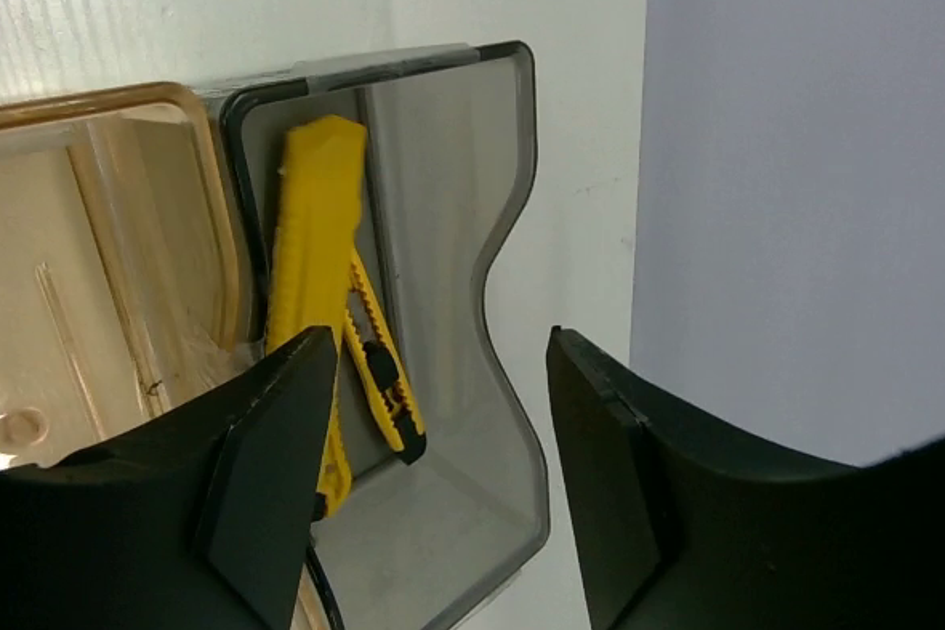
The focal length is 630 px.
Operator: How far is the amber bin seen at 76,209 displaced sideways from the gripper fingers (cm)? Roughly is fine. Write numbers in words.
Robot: Nine centimetres left.
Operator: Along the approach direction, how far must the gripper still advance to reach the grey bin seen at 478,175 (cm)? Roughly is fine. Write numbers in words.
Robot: Nine centimetres.
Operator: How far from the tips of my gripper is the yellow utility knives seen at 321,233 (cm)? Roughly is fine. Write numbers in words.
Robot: Four centimetres.
